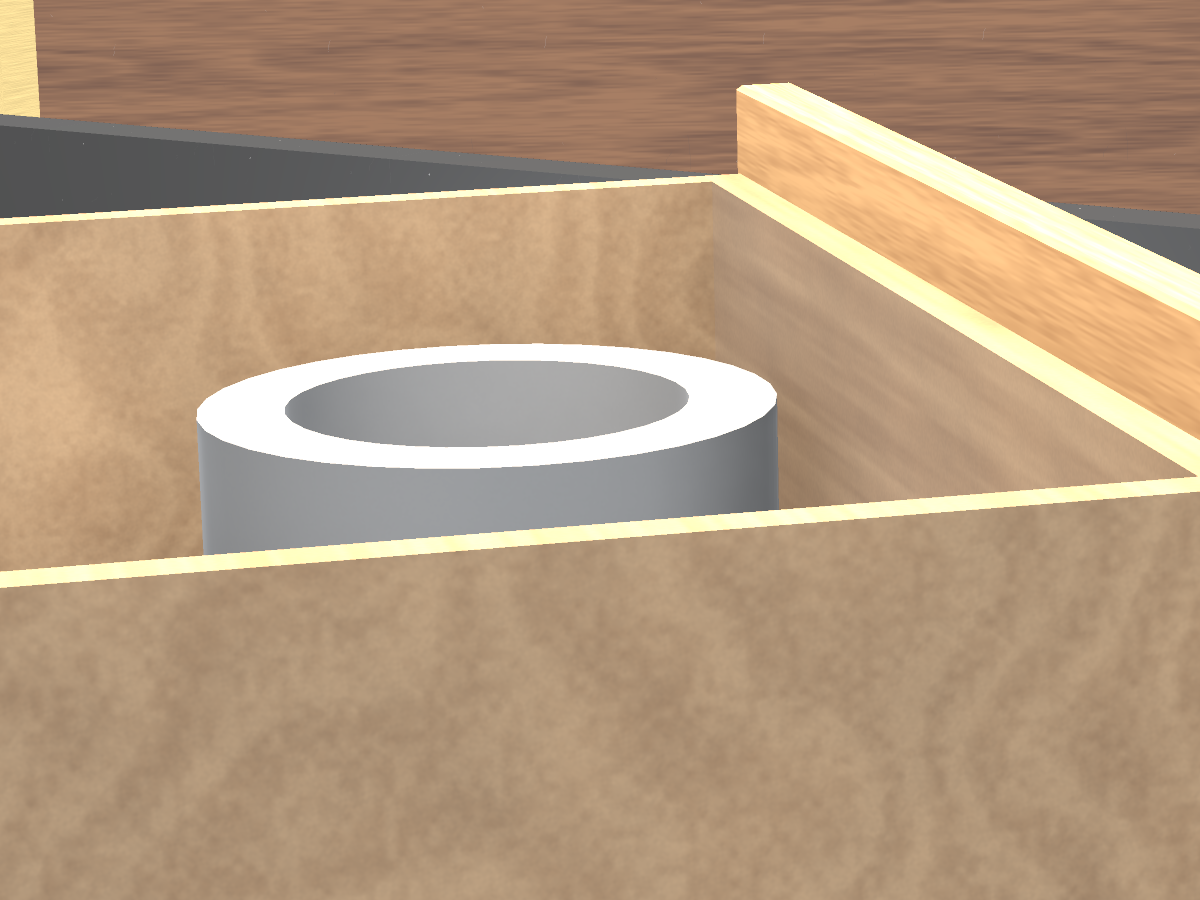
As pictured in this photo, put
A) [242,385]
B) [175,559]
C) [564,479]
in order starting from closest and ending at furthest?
[175,559], [564,479], [242,385]

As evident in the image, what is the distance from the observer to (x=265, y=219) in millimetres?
754

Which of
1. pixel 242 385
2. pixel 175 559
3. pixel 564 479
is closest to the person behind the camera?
pixel 175 559

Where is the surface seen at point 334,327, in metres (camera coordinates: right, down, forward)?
(-0.053, -0.025, 0.762)

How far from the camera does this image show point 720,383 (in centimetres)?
72.1

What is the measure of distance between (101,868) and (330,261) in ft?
0.952

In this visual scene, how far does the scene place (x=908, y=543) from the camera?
498 mm

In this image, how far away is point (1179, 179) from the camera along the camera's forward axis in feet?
12.670

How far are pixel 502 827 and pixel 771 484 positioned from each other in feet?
0.708

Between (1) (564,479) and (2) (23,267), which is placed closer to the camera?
(1) (564,479)

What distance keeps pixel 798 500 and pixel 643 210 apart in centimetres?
8.1

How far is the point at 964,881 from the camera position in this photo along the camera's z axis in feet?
1.674

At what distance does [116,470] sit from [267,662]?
0.283 meters

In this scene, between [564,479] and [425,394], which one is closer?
[564,479]

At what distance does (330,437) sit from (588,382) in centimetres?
7.6

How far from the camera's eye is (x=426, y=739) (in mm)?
489

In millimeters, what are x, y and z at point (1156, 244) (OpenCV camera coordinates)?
(147, -54, 1002)

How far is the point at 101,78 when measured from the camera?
12.830 ft

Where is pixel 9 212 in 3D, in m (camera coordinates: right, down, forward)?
(-0.195, -0.078, 1.251)

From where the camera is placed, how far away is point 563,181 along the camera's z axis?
3.653ft

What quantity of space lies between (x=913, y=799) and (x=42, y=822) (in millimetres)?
115

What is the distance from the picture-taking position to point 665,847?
500 millimetres
